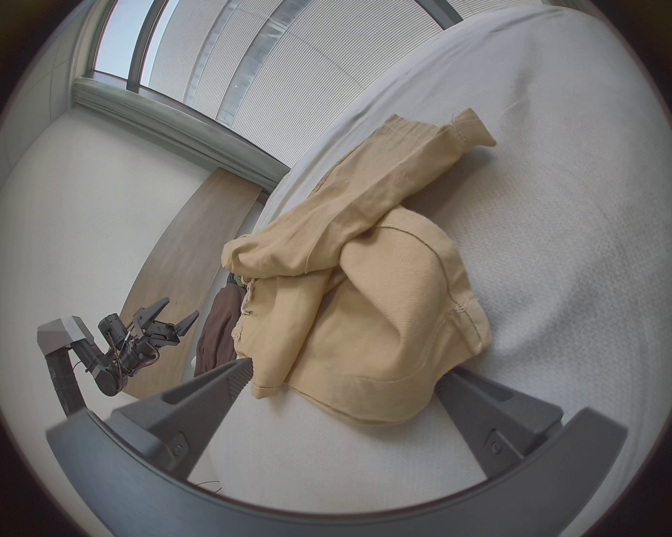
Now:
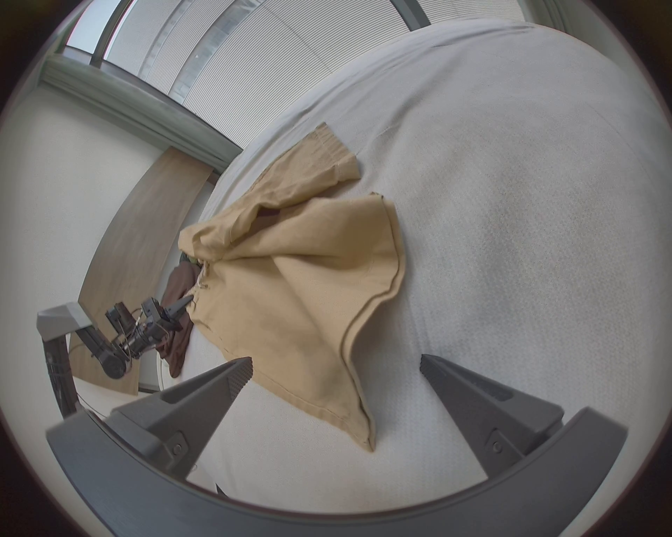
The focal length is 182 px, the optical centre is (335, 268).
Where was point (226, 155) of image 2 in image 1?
[274, 175]
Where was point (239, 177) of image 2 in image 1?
[290, 193]
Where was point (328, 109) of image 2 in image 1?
[392, 104]
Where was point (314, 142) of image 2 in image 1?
[388, 136]
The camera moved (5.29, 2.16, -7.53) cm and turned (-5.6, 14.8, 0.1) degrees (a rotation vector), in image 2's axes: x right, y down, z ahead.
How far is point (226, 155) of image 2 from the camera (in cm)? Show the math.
In image 1: (274, 175)
Lens distortion: too large to triangulate
Depth ~ 103.8 cm
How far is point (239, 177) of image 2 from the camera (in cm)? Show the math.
In image 1: (290, 193)
Lens distortion: too large to triangulate
Depth ~ 53.0 cm
